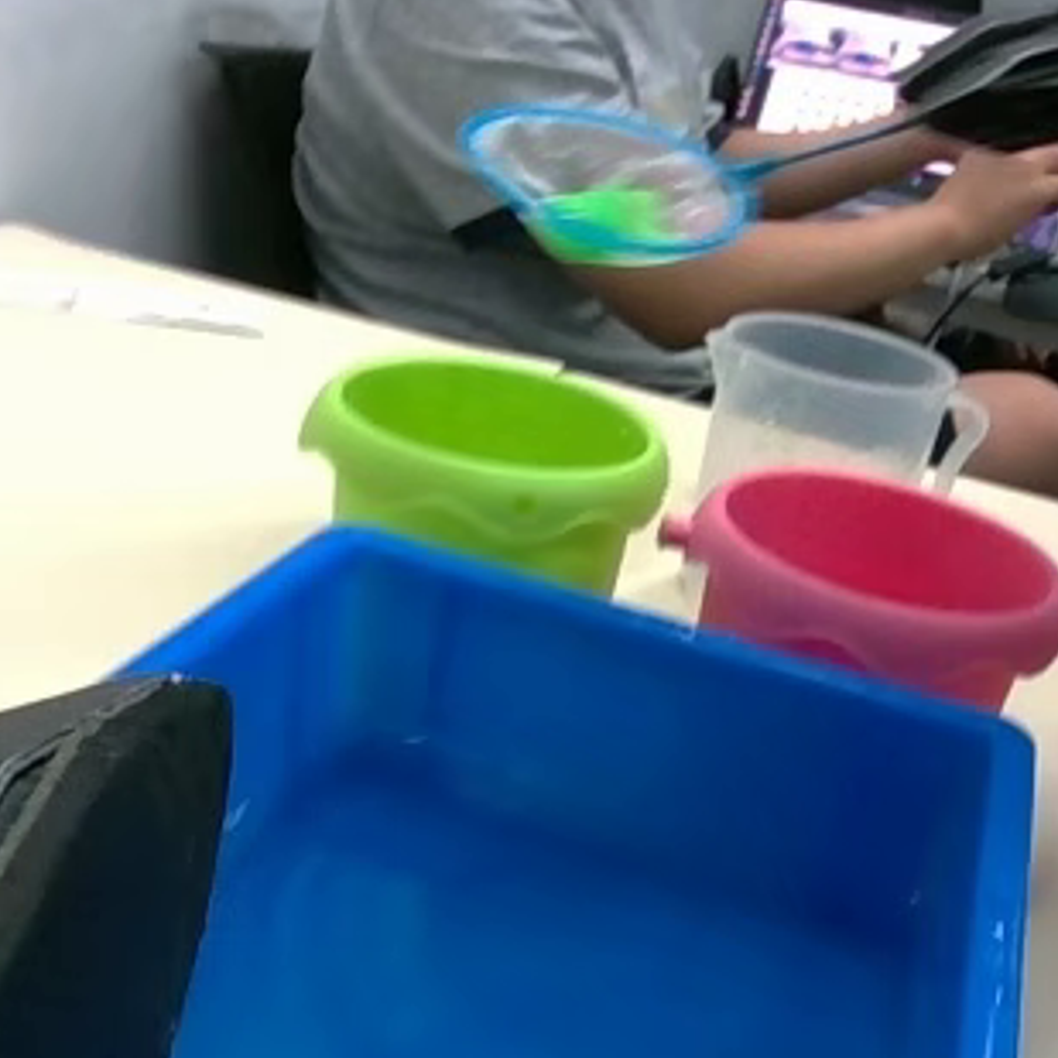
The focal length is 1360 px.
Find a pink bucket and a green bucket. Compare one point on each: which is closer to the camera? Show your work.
Pink bucket: at (895, 556), depth ≈ 45.5 cm
Green bucket: at (522, 474), depth ≈ 39.2 cm
Depths: 39.2 < 45.5
Answer: green bucket
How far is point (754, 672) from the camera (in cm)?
34.1
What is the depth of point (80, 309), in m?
0.76
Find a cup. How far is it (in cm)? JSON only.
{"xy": [809, 388], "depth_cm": 51.1}
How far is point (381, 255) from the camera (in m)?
1.07
